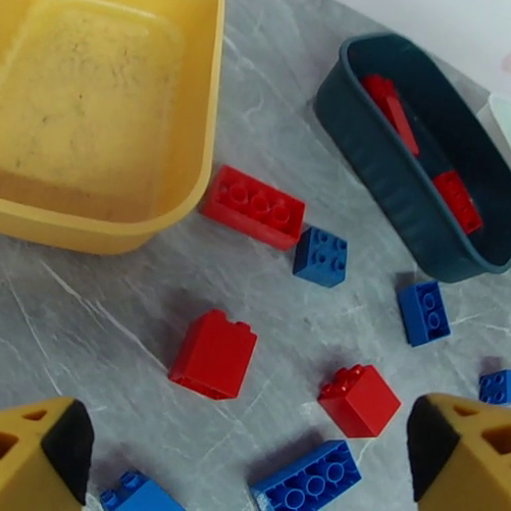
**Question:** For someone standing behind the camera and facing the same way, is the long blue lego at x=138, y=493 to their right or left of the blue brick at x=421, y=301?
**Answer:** left

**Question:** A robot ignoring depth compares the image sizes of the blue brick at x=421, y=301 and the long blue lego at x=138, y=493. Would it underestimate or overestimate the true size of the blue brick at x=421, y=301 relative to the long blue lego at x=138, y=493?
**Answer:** underestimate

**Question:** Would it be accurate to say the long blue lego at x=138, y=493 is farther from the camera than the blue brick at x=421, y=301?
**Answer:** no

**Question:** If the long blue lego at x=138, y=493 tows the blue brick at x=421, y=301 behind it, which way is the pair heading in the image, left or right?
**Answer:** left

